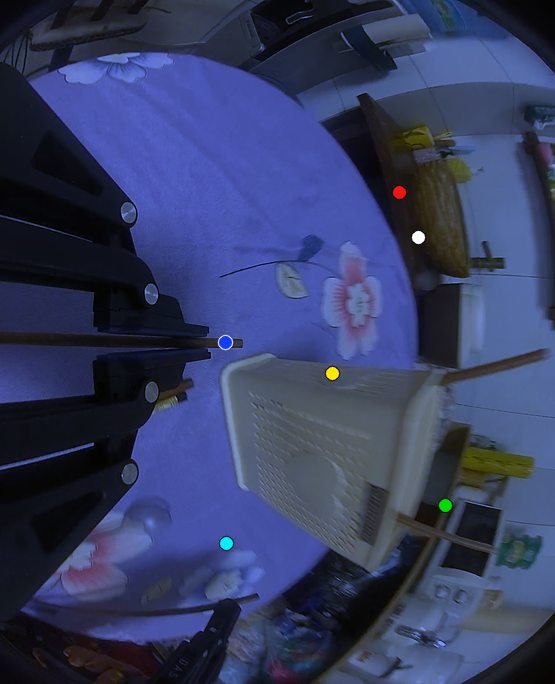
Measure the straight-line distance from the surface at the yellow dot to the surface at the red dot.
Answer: 61.6 centimeters
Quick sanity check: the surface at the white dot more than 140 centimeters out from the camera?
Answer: No
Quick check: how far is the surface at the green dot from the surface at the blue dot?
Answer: 95.5 centimeters
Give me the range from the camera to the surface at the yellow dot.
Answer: 17.0 centimeters
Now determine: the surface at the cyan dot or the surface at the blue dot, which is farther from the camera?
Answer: The surface at the cyan dot
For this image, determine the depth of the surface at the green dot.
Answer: 61.0 centimeters
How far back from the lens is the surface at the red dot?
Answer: 53.0 centimeters
